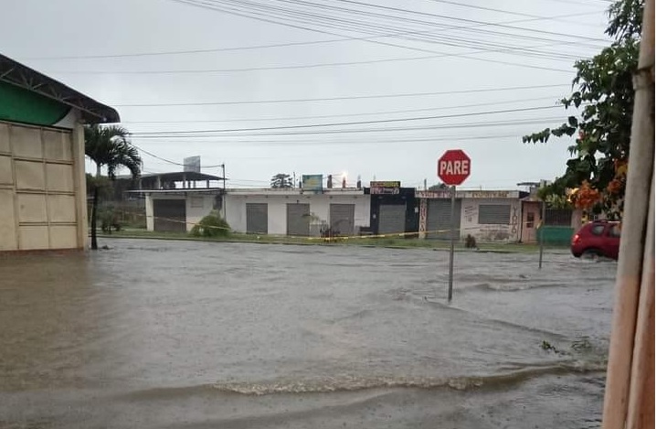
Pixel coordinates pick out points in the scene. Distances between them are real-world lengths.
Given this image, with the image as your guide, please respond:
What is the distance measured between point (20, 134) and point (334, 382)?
1381 centimetres

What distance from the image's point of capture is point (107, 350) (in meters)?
5.30

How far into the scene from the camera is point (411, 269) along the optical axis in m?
14.0

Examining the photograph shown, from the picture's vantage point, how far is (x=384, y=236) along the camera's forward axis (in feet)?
108

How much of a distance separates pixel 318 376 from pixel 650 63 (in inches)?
157

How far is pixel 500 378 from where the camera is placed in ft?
15.7

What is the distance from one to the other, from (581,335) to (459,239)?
26.5 metres

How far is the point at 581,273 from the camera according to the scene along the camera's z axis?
13742mm

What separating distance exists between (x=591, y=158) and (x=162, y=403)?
12.9 ft

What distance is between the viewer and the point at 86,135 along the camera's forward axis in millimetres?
18578

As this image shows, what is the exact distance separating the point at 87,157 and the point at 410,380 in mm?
18360

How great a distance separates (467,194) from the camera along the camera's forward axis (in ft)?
107

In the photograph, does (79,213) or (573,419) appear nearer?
(573,419)

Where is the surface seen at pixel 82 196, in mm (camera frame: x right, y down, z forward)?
(-8059, -600, 15773)

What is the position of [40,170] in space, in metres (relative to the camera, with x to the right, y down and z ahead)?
(-8.80, -1.34, 14.71)

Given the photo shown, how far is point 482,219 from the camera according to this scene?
107 feet

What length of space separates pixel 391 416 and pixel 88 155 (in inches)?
735

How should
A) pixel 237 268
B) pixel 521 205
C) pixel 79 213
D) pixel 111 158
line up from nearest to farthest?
pixel 237 268 < pixel 79 213 < pixel 111 158 < pixel 521 205

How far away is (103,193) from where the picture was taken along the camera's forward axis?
2581cm

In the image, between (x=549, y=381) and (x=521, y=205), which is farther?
(x=521, y=205)

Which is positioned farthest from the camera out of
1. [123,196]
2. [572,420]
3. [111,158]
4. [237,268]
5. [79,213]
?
[123,196]

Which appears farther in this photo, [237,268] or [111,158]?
[111,158]

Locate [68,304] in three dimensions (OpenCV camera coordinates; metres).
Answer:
(-4.08, 1.41, 7.57)
